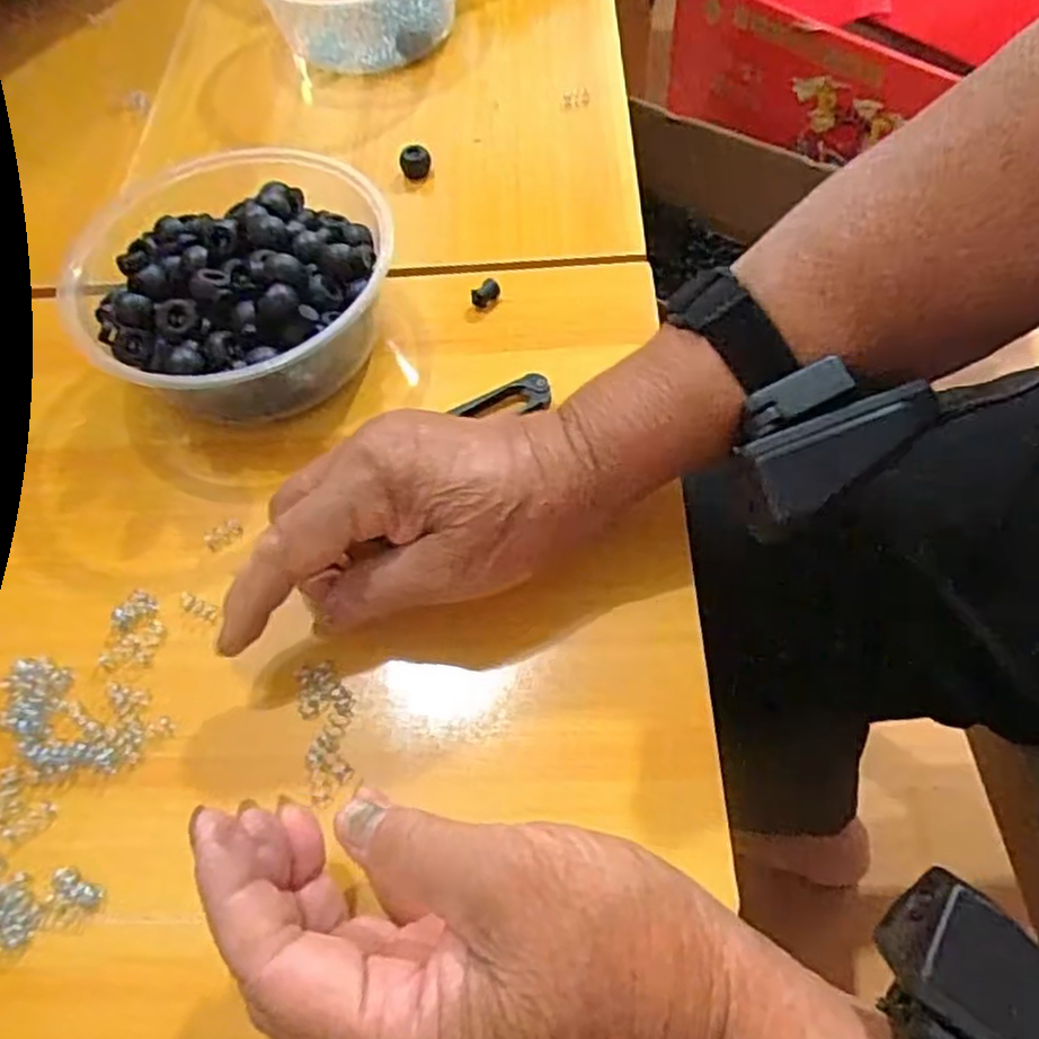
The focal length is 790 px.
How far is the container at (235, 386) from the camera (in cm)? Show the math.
Endpoints: (56, 290), (383, 288)
Actual size ≈ 15.3 cm
Size in pixels = √((383 − 56)² + (290 − 288)²) = 327 px
Depth = focal length × actual size ÷ size in pixels = 790 × 15.3 ÷ 327 = 37.0 cm
